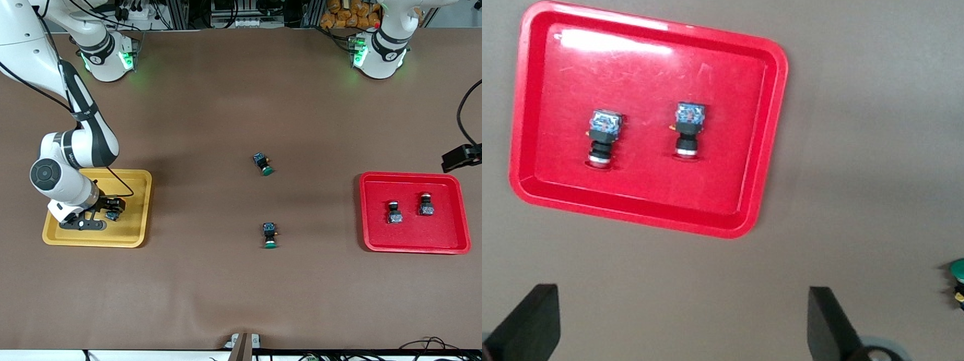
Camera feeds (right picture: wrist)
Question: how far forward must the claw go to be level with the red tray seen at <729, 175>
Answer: 41.9 cm.

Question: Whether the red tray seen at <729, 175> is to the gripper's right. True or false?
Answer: True.

